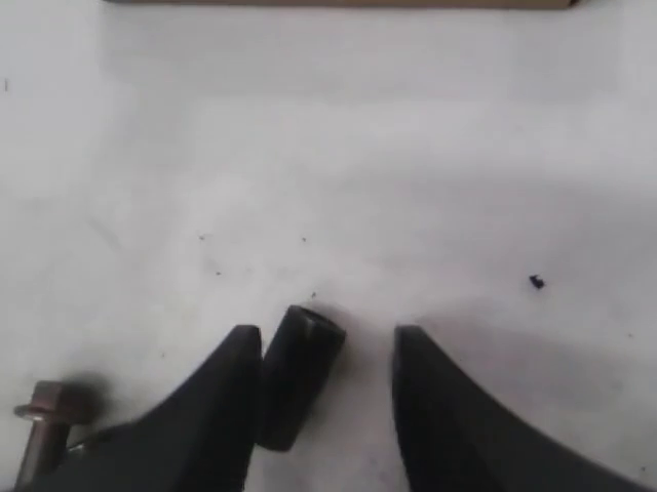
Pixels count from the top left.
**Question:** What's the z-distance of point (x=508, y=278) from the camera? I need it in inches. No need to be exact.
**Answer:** 6 in

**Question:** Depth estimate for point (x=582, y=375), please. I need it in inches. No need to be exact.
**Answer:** 5 in

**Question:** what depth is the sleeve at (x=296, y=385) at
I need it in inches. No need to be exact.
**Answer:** 5 in

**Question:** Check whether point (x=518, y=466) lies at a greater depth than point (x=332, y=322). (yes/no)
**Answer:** No

